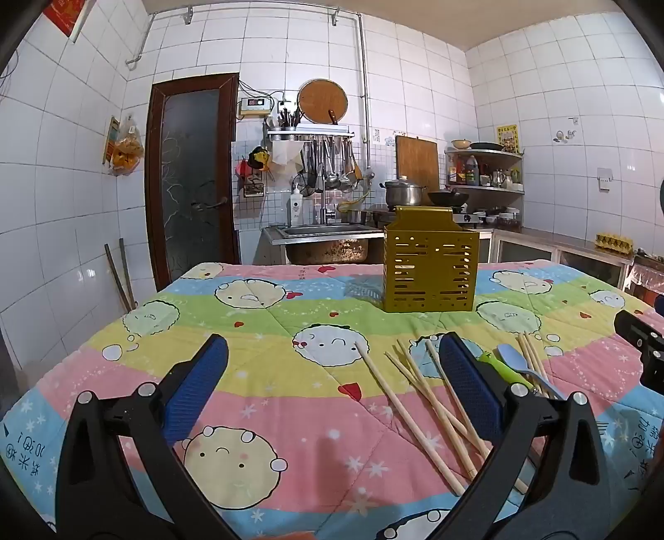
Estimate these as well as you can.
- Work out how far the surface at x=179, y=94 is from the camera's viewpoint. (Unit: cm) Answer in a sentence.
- In camera coordinates, the surface at x=179, y=94 has a depth of 124.4 cm.
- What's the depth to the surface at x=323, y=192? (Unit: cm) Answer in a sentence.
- The estimated depth of the surface at x=323, y=192 from the camera is 164.4 cm.
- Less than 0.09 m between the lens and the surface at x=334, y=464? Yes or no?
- No
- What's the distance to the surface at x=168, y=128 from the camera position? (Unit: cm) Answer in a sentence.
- The distance between the lens and the surface at x=168, y=128 is 129.0 cm.
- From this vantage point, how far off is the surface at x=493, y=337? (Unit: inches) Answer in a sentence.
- The distance from the camera to the surface at x=493, y=337 is 11.3 in.
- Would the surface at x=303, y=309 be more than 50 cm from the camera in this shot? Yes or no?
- No
